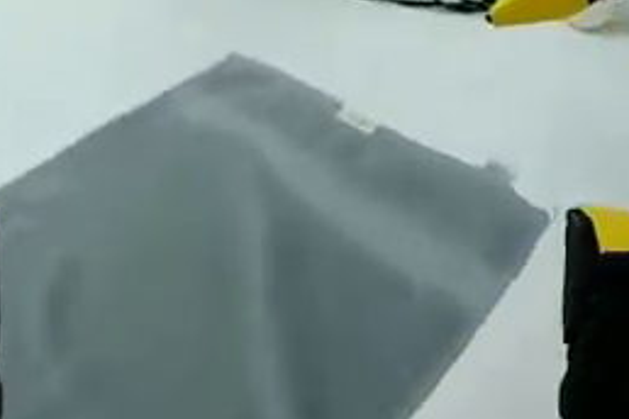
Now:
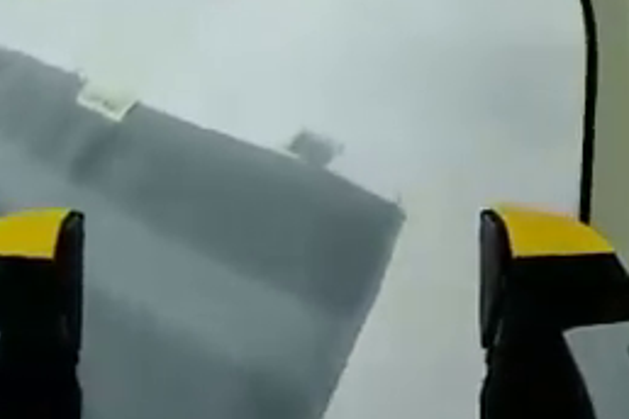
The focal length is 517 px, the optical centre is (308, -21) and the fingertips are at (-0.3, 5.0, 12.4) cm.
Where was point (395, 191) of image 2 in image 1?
[549, 205]
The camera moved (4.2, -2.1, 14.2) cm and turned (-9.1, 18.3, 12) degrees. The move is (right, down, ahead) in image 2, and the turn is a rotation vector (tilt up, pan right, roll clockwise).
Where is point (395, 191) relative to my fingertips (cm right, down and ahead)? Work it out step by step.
In image 1: (549, 205)
Lens distortion: too large to triangulate
Estimated depth: about 22.9 cm
Right of the camera: about 4.2 cm
Down from the camera: about 10.1 cm
Offset = (right, down, depth) - fingertips = (4.2, 10.1, 22.9) - (-0.3, 5.0, 12.4) = (4.5, 5.1, 10.5) cm
Between the fingers? no
